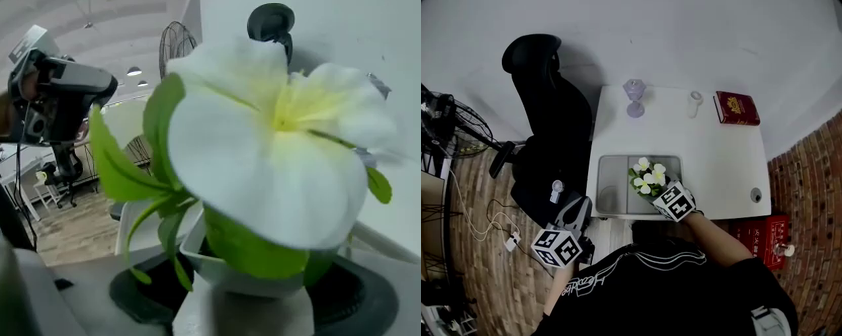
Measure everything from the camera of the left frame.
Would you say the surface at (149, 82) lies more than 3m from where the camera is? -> Yes
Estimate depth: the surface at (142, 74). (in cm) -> Around 409cm
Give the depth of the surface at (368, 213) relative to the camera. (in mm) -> Around 128mm
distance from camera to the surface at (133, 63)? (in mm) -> Around 3814mm
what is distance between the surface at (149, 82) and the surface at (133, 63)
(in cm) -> Around 73cm
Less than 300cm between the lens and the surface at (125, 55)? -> No
